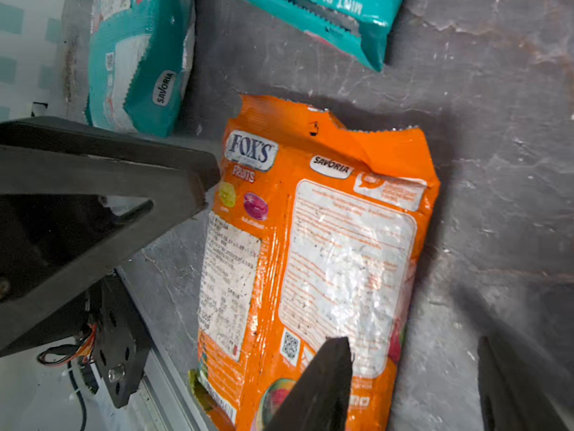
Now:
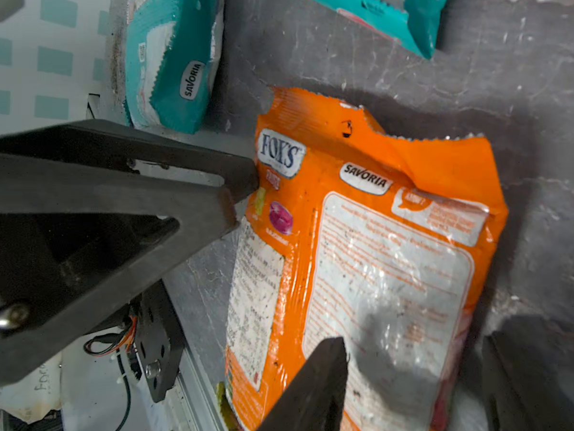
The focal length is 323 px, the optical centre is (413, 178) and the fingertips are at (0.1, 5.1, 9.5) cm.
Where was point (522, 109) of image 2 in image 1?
[448, 109]
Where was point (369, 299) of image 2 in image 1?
[337, 260]
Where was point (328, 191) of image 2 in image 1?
[300, 179]
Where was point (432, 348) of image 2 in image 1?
[387, 292]
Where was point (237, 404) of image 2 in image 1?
[213, 381]
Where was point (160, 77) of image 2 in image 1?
[134, 85]
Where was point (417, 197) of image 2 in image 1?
[373, 178]
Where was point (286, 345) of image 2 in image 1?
[264, 316]
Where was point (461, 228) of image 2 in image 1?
[406, 198]
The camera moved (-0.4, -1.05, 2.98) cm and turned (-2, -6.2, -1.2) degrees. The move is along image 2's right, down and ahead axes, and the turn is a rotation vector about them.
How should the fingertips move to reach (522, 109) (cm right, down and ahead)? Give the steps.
Same point in image 1: (448, 109)
Lens distortion: small
Without the rotation = (448, 109) rotated by (2, 6.2, 1.2) degrees = (486, 97)
Parallax in x = 486 − 522 = -36 px
Pixels from centre = 486 − 413 = 73 px
Depth = (focal length × move right − pixels from centre × move ahead) ÷ parallax = (323 × (-0.4) − 73 × 2.98) ÷ (-36) = (-129.2 − 217.54) ÷ (-36) = -346.74 ÷ (-36) = 9.6 cm
Right of the camera ≈ 3.3 cm
Down from the camera ≈ -1.9 cm
Offset = (right, down, depth) − fingertips = (3.3, -1.9, 9.6) − (0.1, 5.1, 9.5) = (3.2, -7.0, 0.1) cm
Between the fingers? no
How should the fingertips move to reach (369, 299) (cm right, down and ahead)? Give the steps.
Same point in image 1: (337, 260)
Lens distortion: small
Without the rotation = (337, 260) rotated by (2, 6.2, 1.2) degrees = (372, 245)
Parallax in y = 245 − 299 = -54 px
Pixels from centre = 245 − 178 = 67 px
Depth = (focal length × move down − pixels from centre × move ahead) ÷ parallax = (323 × (-1.05) − 67 × 2.98) ÷ (-54) = (-339.15 − 199.66) ÷ (-54) = -538.81 ÷ (-54) = 10.0 cm
Right of the camera ≈ -1.3 cm
Down from the camera ≈ 3.5 cm
Offset = (right, down, depth) − fingertips = (-1.3, 3.5, 10.0) − (0.1, 5.1, 9.5) = (-1.4, -1.6, 0.5) cm
Between the fingers? maybe
